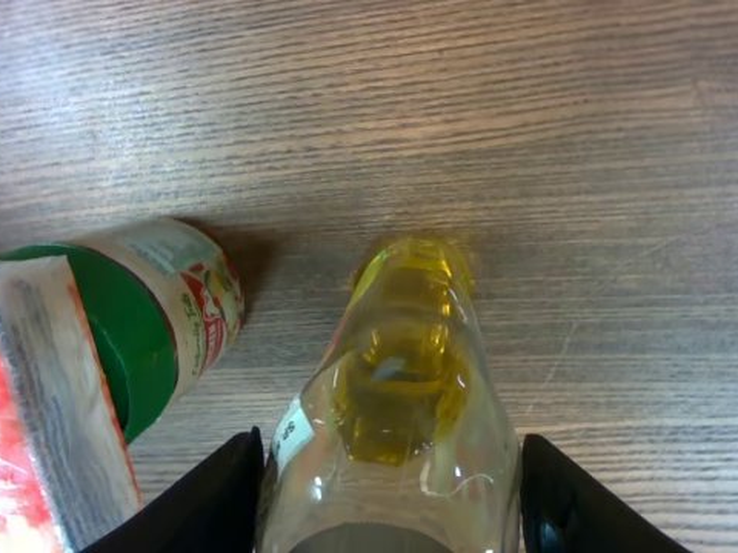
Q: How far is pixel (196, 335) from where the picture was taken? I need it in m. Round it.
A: 0.17 m or so.
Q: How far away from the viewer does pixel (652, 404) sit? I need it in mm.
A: It's roughly 201 mm from the lens.
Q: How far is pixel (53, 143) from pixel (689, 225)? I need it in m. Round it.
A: roughly 0.25 m
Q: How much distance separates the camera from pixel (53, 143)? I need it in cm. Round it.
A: The depth is 21 cm.
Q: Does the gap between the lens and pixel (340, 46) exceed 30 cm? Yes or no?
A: no
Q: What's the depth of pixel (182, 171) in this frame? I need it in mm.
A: 202 mm, roughly.
